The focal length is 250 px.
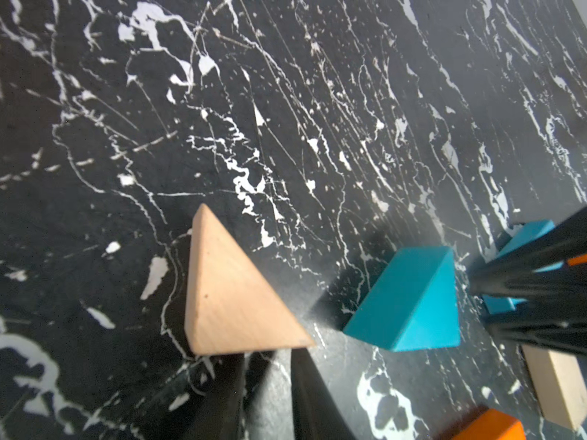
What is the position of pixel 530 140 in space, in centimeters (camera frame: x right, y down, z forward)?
(21.5, -6.9, 24.8)

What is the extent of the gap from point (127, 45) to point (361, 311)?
15.2 cm

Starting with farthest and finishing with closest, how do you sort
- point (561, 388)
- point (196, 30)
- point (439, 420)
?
point (561, 388)
point (439, 420)
point (196, 30)

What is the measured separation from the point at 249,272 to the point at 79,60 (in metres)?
0.101

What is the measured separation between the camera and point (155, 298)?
0.087 m

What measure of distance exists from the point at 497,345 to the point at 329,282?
135mm

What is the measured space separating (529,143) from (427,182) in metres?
0.155

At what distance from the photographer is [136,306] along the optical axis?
0.277ft

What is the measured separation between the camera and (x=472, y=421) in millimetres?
155

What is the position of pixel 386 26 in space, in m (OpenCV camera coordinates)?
(0.065, -0.128, 0.178)

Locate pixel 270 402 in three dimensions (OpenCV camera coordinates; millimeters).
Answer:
(-10, 69, 102)

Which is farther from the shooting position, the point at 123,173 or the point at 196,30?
the point at 196,30

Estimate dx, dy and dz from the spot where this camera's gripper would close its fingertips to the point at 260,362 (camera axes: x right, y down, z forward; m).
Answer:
(-0.005, 0.007, 0.006)

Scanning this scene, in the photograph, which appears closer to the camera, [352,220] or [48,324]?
[48,324]

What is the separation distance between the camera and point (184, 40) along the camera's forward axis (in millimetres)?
107

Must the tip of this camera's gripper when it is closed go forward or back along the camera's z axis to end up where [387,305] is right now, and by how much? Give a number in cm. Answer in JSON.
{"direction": "forward", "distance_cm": 2.0}

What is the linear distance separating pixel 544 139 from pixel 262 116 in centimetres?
29.3

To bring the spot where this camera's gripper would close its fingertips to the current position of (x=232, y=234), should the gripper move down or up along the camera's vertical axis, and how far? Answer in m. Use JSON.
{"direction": "up", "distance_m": 0.042}

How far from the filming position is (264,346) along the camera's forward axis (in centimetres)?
7.6

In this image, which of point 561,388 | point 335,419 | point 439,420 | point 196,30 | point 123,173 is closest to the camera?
point 335,419

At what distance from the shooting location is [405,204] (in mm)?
157

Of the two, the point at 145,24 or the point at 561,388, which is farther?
the point at 561,388

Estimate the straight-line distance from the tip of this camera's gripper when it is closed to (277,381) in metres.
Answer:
0.017

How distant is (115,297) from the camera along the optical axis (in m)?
0.082

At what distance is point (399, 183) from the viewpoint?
0.518 ft

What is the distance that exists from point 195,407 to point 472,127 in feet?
0.818

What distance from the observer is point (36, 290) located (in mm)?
72
